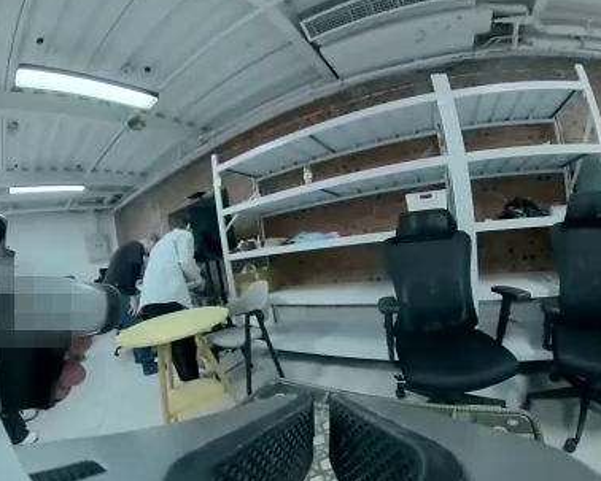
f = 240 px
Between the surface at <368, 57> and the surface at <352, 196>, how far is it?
approx. 1.20 metres
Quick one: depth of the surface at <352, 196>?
approx. 2.13 metres
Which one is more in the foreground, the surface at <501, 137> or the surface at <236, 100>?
the surface at <501, 137>
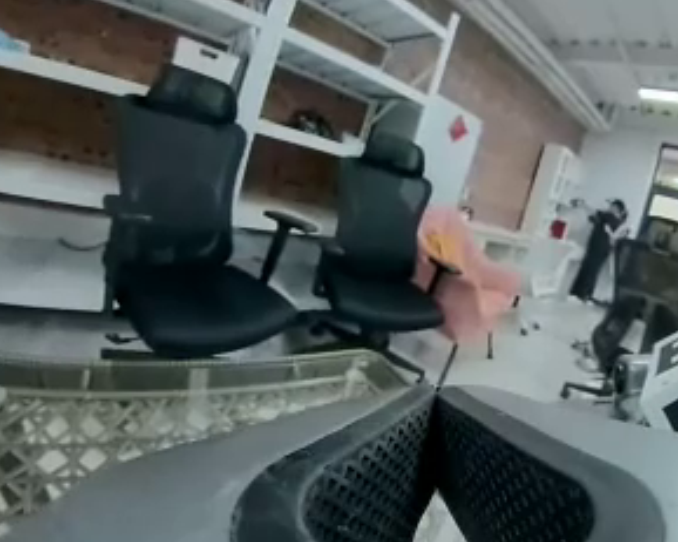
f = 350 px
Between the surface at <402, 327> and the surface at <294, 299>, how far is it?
approx. 0.67 metres
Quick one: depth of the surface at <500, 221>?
approx. 3.56 metres
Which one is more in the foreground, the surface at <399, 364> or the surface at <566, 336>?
the surface at <399, 364>
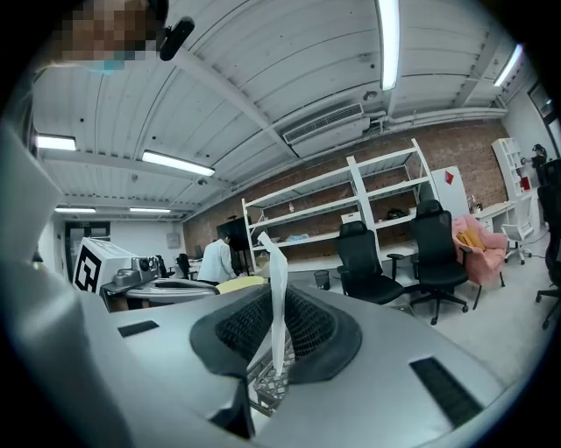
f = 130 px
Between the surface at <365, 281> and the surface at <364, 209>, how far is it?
approx. 0.84 metres
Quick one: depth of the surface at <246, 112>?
approx. 1.27 metres
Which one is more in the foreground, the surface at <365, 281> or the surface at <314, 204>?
the surface at <365, 281>
